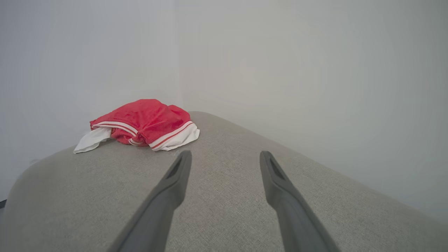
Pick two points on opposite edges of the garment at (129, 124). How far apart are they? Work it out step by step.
Real size ≈ 23.4 cm
Edge pixels: (90, 126), (194, 123)
Apparent size = √((194 − 90)² + (126 − 123)²) = 104 px
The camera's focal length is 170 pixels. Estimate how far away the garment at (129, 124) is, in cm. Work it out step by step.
Distance from the camera = focal length × real size ÷ apparent size = 170 × 23.4 ÷ 104 = 38.2 cm
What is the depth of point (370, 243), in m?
0.21
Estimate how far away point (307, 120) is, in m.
0.48
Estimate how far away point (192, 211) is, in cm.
24.3
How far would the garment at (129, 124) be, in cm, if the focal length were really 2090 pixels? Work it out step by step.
Distance from the camera = focal length × real size ÷ apparent size = 2090 × 23.4 ÷ 104 = 470.2 cm
